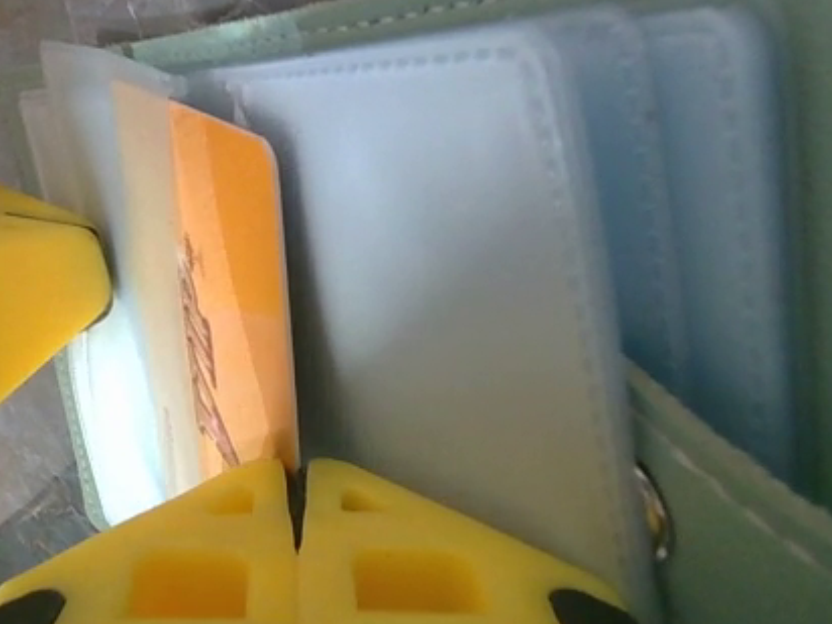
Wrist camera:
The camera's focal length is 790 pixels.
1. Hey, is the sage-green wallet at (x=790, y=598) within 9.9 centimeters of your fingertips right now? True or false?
True.
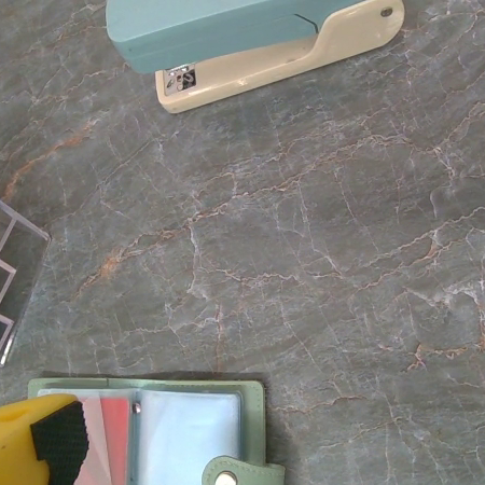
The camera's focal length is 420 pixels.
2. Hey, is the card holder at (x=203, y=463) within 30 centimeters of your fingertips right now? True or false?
True.
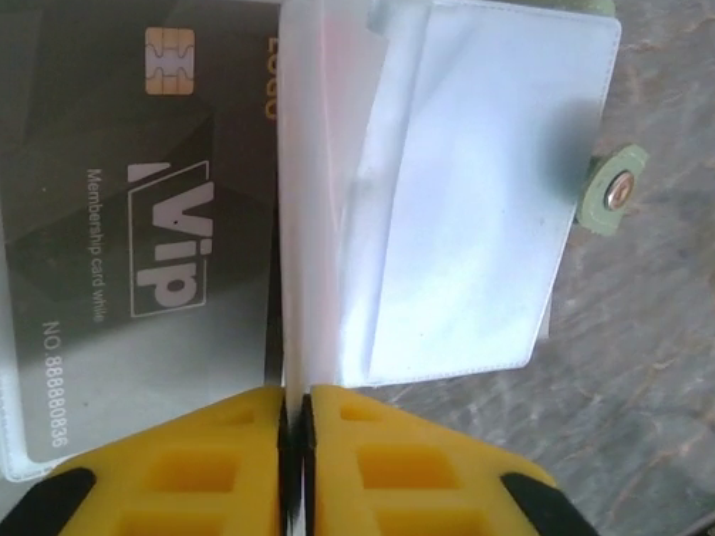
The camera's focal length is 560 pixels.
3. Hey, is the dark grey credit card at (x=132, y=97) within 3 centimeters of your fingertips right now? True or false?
False.
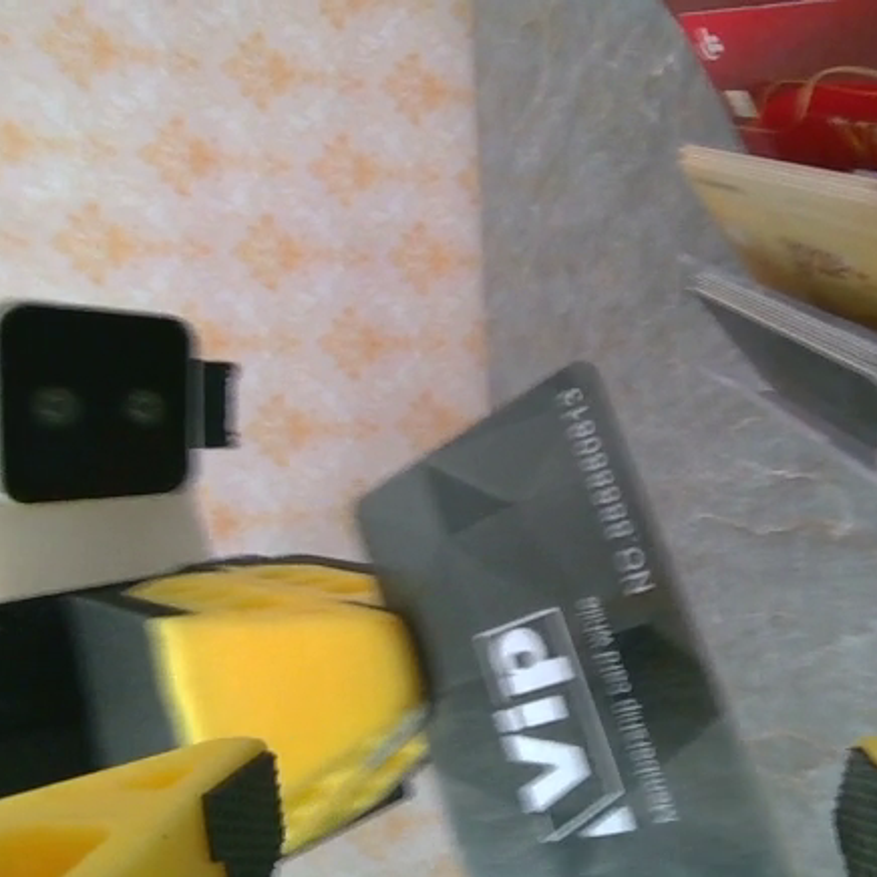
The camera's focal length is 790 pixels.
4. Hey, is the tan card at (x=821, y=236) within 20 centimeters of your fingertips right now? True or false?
True.
